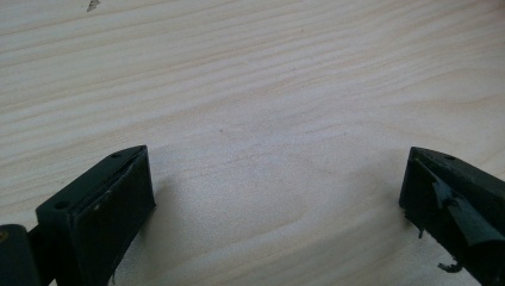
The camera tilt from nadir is 26°.
